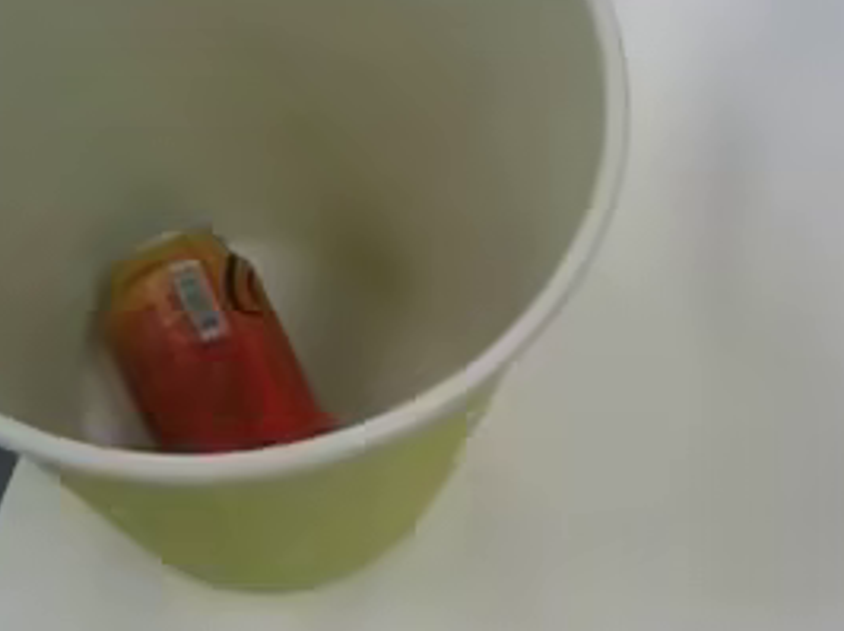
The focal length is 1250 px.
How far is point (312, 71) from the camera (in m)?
0.435
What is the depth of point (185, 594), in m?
0.501
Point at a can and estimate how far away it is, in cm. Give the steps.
Position in the image: (195, 337)
Edges: (132, 389), (277, 317)
Apparent size = sqrt((277 - 132)**2 + (389 - 317)**2) = 162 px
Actual size ~ 6.2 cm
Distance = focal length * actual size / apparent size = 1250 * 6.2 / 162 = 47.8 cm
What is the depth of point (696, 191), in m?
0.582
